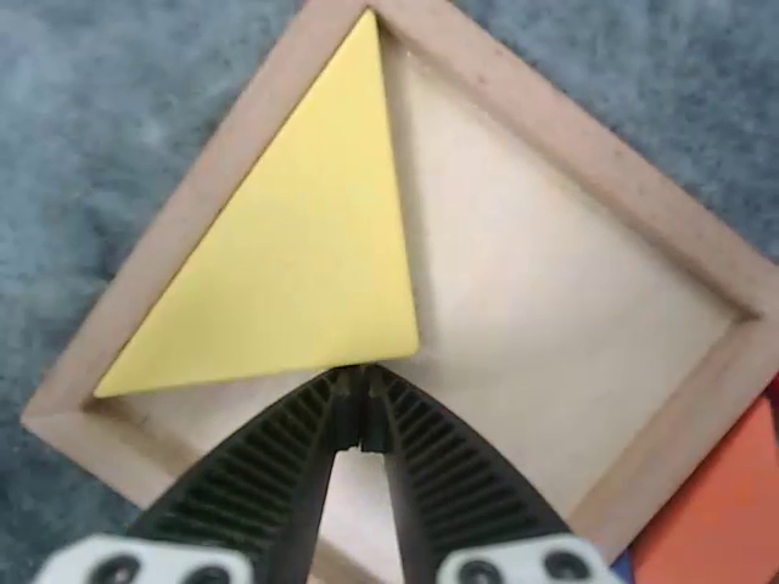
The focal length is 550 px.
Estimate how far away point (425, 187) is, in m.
0.120
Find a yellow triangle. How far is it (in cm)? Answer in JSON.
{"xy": [293, 256], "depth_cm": 11.6}
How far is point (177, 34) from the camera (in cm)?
11.6
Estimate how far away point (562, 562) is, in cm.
7.5
